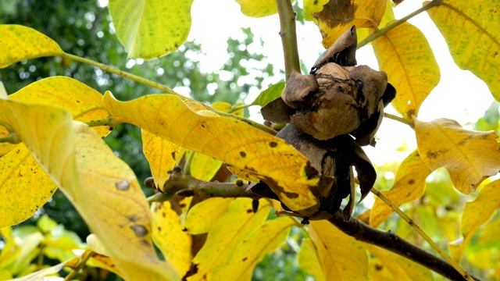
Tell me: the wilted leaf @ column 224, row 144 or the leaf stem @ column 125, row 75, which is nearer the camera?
the wilted leaf
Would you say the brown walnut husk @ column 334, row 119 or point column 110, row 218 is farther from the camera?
the brown walnut husk @ column 334, row 119
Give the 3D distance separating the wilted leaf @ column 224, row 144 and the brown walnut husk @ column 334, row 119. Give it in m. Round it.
~0.05 meters
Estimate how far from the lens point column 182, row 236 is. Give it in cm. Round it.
~55 centimeters
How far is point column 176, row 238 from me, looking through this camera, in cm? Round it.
~55 centimeters
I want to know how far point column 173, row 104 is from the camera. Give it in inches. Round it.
~13 inches
